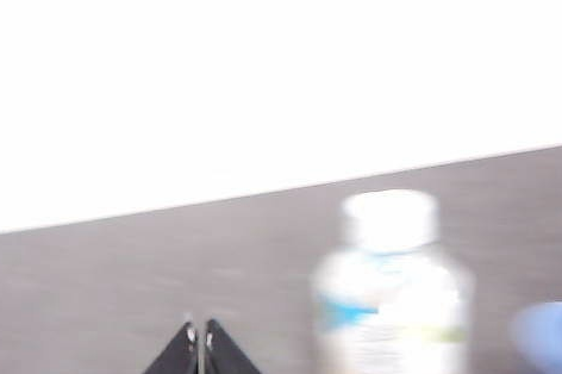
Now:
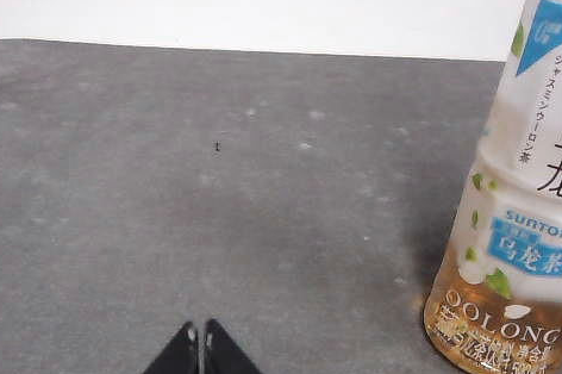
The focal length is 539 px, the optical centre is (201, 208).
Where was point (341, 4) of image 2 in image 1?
[211, 156]
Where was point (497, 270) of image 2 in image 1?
out of view
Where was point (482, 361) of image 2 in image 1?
out of view
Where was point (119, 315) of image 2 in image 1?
out of view
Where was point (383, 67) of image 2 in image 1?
[259, 200]
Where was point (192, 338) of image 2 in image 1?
on the gripper
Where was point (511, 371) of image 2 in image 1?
out of view
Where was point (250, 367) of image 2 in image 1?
on the gripper
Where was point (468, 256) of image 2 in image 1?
out of view
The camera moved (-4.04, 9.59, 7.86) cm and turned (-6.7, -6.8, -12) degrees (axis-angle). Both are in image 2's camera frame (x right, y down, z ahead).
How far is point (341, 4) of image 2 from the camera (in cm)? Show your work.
Same point in image 1: (211, 156)
Lens distortion: small
With the camera's turn undone = (211, 156) rotated by (6.7, 6.8, 12) degrees = (293, 101)
Parallax in y = 101 - 4 = 97 px
Pixels from centre = 101 - 208 = -107 px
Depth = (focal length * move down - pixels from centre * move ahead) / parallax = (539 * 9.59 - (-107) * 7.86) / 97 = (5169.01 - (-841.02)) / 97 = 6010.03 / 97 = 62.0 cm
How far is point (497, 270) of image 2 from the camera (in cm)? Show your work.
Same point in image 1: out of view, so can't triangulate
Estimated depth ~ 23.5 cm
